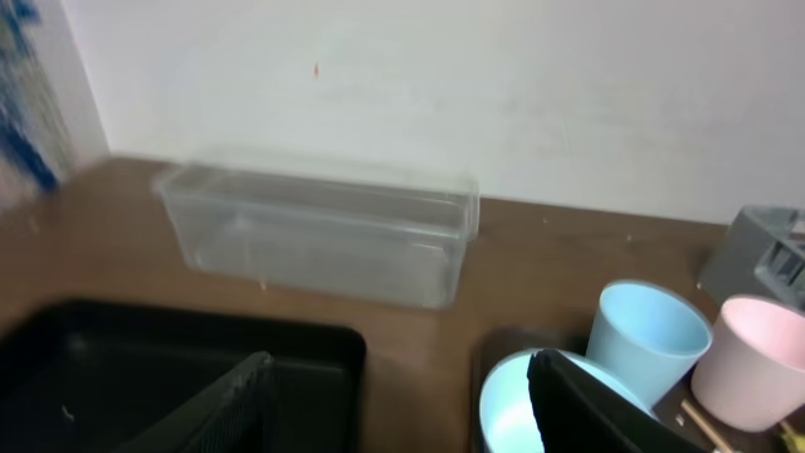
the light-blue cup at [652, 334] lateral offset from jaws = Right by 0.207 m
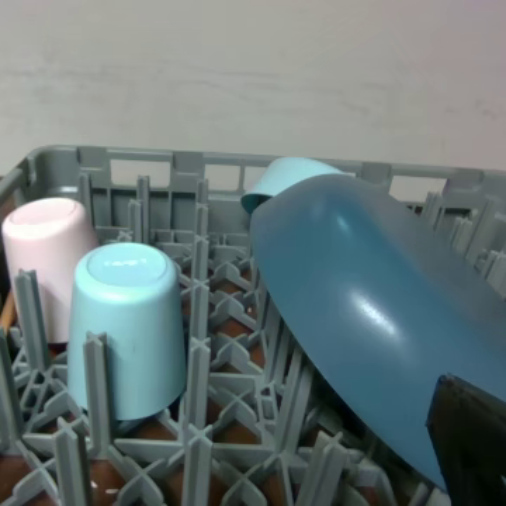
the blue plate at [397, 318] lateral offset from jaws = Right by 0.079 m
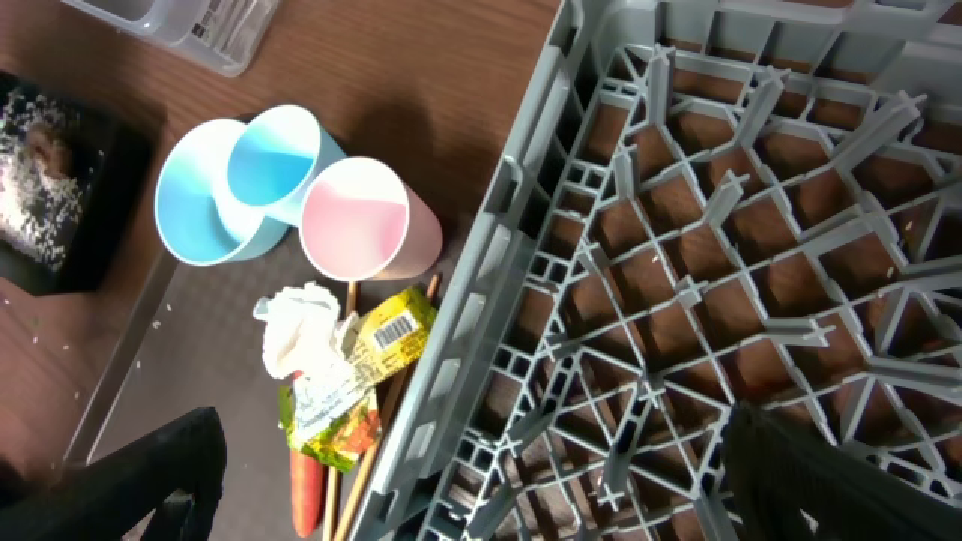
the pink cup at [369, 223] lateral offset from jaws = Left by 0.075 m
